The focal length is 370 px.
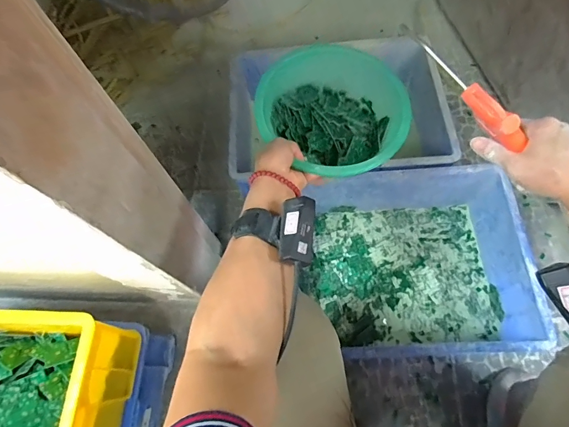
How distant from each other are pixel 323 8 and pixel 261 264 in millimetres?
1141

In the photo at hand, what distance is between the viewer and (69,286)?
82.7 centimetres

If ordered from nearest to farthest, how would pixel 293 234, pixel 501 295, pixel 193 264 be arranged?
pixel 293 234
pixel 193 264
pixel 501 295

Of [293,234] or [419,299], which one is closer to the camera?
[293,234]

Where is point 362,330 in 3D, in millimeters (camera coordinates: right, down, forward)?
(162, 241, 759)

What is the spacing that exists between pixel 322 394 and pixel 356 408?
38.4 cm

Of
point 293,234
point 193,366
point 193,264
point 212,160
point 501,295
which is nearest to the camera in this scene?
point 193,366

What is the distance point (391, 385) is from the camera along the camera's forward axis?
2.421 feet

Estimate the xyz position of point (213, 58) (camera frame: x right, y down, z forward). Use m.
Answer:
(-0.215, -0.475, 1.143)

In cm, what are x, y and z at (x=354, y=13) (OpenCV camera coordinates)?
(23.4, -66.1, 121.8)

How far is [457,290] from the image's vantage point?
776 millimetres

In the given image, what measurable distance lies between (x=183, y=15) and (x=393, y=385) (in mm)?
1245

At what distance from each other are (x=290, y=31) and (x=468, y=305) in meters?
0.965

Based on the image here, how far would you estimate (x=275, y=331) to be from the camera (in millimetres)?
361

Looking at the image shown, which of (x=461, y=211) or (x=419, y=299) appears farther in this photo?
(x=461, y=211)

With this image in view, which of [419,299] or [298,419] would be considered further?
[419,299]

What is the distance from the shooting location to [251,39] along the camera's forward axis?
1.172 m

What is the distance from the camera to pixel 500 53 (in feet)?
2.968

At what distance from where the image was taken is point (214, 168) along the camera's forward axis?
1009 millimetres

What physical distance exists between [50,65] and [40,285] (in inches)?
26.10

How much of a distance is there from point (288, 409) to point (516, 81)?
0.902 meters

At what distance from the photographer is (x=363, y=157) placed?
0.569 meters

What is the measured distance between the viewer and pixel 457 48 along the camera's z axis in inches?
40.57
